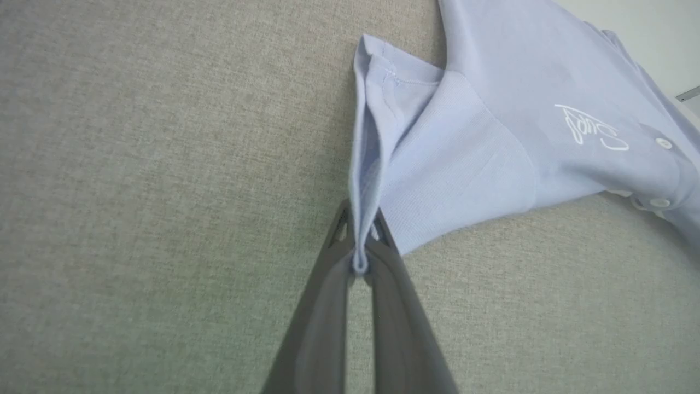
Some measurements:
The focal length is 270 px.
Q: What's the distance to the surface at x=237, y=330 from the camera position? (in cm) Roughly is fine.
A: roughly 11 cm
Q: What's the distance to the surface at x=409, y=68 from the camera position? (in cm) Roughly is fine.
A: roughly 17 cm
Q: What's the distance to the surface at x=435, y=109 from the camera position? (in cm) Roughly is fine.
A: roughly 15 cm
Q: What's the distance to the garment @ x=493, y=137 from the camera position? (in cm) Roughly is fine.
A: roughly 17 cm
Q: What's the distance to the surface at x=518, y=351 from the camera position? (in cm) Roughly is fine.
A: roughly 15 cm
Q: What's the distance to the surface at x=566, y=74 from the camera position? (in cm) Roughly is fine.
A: roughly 23 cm
